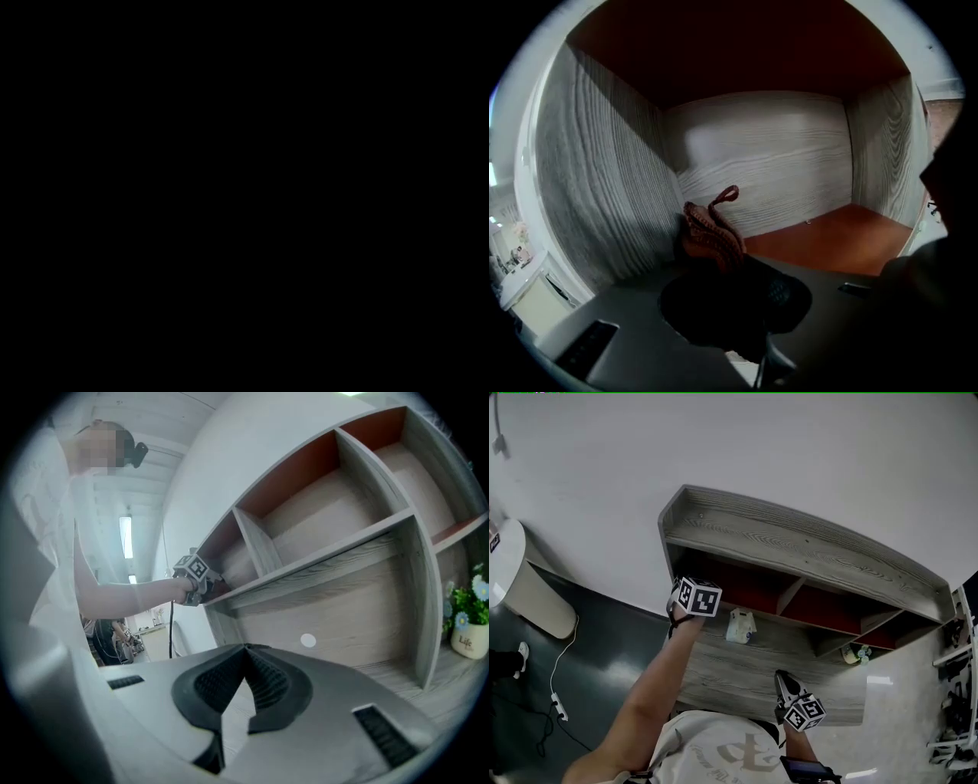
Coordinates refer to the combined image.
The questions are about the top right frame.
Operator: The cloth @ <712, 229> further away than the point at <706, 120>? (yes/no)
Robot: No
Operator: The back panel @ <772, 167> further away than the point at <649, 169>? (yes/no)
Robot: Yes
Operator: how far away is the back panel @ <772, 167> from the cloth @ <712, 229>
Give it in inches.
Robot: 4.6 inches
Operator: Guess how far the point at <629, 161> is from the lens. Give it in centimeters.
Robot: 6.8 centimeters
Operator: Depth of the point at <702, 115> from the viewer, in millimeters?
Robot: 130 millimeters
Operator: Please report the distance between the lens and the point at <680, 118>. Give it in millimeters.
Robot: 127 millimeters
